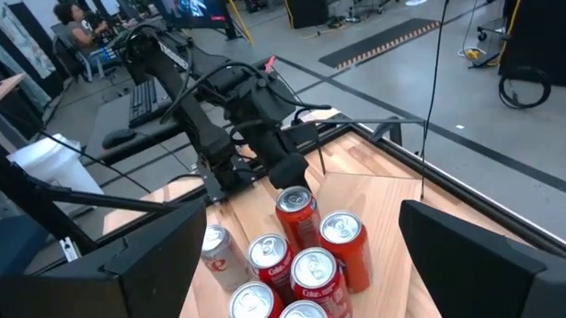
<question>need distance the spot at pixel x=138, y=60 to the spot at pixel x=513, y=73
Report lengths in cm.</question>
<answer>243.6 cm</answer>
<question>How far back from the lens is the spot at pixel x=282, y=132? Report lengths in cm.</question>
<answer>49.9 cm</answer>
<question>What distance separates the spot at pixel x=519, y=18 from the camera? Report lengths in cm.</question>
<answer>191.3 cm</answer>
<question>the depth at the spot at pixel x=121, y=218? Report lengths in cm.</question>
<answer>80.1 cm</answer>
<question>Camera distance of the spot at pixel x=307, y=294? Report lengths in cm.</question>
<answer>33.9 cm</answer>
<question>what depth is the spot at pixel x=196, y=63 at
Report lengths in cm.</question>
<answer>48.9 cm</answer>
<question>Looking at this photo, what's the depth of the spot at pixel x=513, y=73? Report lengths in cm.</question>
<answer>207.6 cm</answer>
